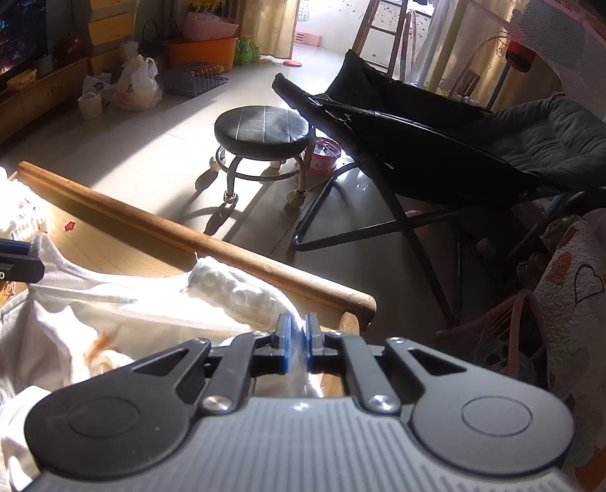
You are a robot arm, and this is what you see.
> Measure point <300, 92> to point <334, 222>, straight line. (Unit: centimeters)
54.8 cm
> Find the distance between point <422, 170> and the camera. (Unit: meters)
0.469 m
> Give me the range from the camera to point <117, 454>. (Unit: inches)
1.3 in
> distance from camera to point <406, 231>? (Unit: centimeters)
55.5 cm
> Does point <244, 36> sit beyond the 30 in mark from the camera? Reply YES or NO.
YES
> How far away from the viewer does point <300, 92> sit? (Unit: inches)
17.3 in
